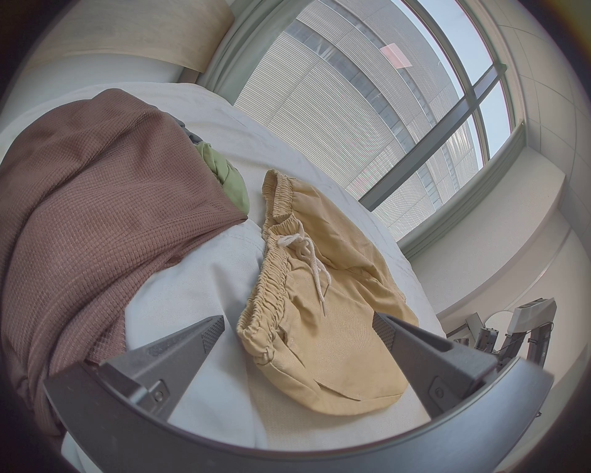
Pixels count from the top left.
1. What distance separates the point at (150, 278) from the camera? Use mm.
Approx. 75 millimeters
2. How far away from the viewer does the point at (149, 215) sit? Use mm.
Approx. 82 millimeters
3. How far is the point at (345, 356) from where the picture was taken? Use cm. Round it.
Approx. 18 centimeters
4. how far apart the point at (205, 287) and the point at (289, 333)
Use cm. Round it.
Approx. 7 centimeters
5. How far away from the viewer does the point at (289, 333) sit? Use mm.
Approx. 117 millimeters
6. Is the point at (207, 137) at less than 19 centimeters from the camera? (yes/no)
No
